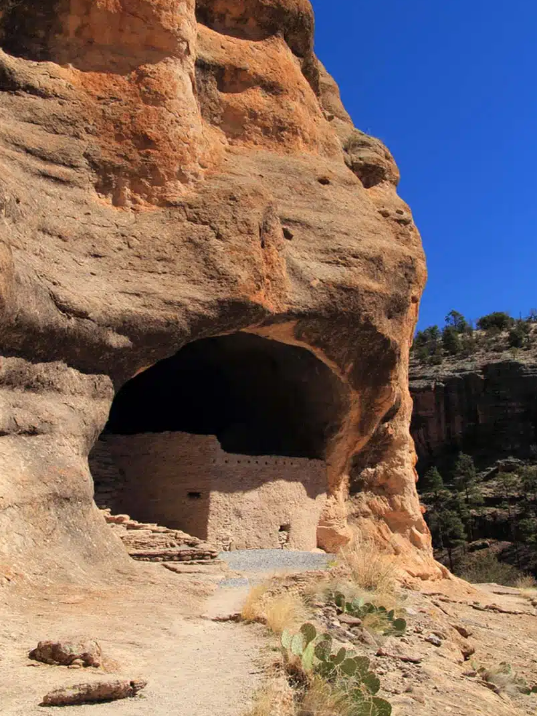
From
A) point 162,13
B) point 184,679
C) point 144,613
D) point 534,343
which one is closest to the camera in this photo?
point 184,679

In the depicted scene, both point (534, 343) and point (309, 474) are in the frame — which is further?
point (534, 343)

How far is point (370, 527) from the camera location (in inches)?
665

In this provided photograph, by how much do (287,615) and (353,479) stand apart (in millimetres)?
9811

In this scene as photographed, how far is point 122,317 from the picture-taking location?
1120 centimetres

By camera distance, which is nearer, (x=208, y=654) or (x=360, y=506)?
(x=208, y=654)

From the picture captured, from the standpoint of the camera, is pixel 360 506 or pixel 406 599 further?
pixel 360 506

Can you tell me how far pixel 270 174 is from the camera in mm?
14496

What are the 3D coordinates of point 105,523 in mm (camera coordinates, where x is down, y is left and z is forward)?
(2026, 1993, 10022)

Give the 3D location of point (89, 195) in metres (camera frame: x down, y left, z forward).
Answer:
(-2.34, 2.57, 11.83)

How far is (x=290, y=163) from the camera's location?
1503cm

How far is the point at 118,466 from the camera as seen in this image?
48.2 ft

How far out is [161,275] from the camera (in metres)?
11.9

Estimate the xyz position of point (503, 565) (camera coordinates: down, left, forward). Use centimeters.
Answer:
(854, -966, 3367)

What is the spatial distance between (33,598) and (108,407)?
402 centimetres

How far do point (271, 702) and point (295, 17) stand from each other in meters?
15.0

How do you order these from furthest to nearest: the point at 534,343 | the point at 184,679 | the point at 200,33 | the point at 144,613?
1. the point at 534,343
2. the point at 200,33
3. the point at 144,613
4. the point at 184,679

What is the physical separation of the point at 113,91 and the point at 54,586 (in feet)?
25.6

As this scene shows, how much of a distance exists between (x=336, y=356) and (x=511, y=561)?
27.4 meters

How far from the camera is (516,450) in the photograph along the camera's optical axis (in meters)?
47.0

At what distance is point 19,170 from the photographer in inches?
435

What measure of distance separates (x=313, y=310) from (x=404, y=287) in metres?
2.56

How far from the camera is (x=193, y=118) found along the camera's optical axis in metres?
13.2
